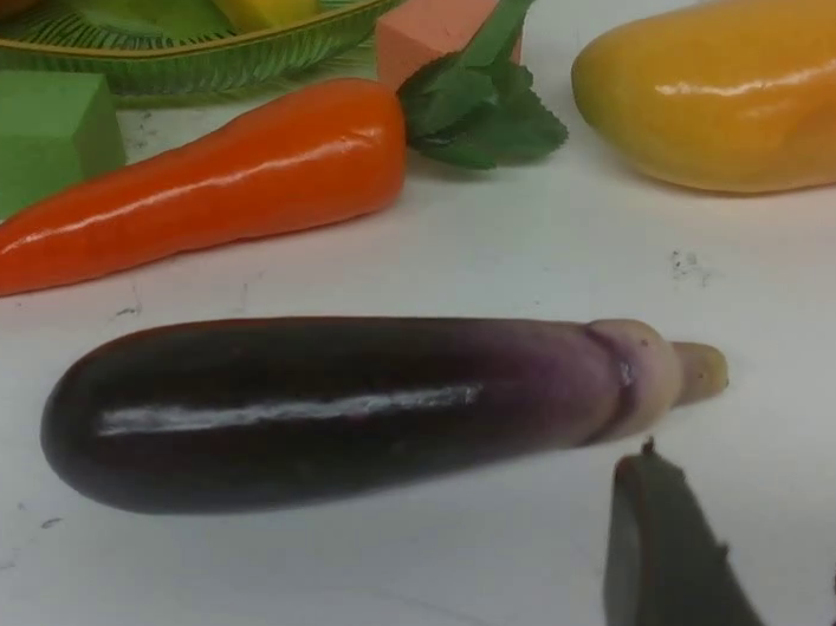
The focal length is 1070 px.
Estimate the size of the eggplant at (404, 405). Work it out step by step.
True size ≈ 16.9 cm
Edge pixels: (42, 426), (724, 388)
Size in the image = √((724 − 42)² + (426 − 388)²) = 683 px
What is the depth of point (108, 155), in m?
0.342
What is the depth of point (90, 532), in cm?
25.7
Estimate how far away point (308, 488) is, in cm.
24.2
